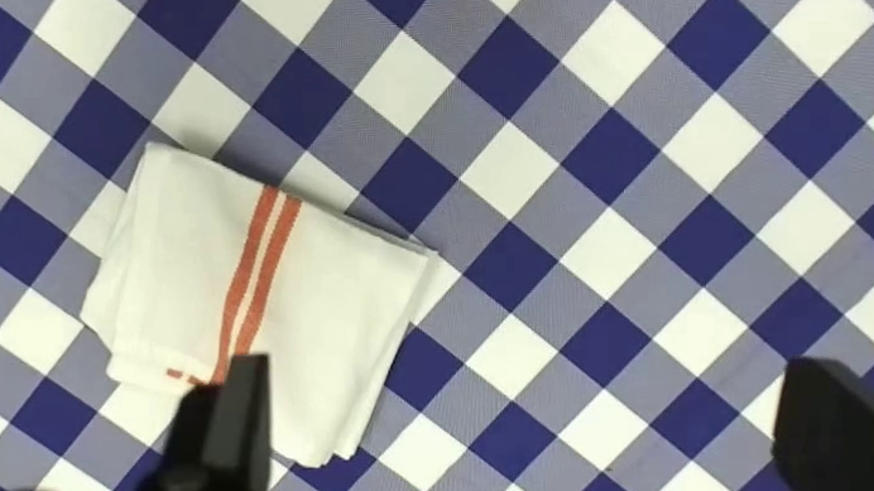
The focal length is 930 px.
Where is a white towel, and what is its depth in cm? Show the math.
Position in the image: (339, 297)
Edges: (105, 251), (389, 367)
Span in pixels = √((389 - 105)² + (367 - 251)²) = 307 px
Real span ≈ 19.1 cm
Distance = focal length × real span / span in pixels = 930 × 19.1 / 307 = 57.9 cm
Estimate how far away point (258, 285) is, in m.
0.572
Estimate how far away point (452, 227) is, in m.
0.562
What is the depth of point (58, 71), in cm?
53.7
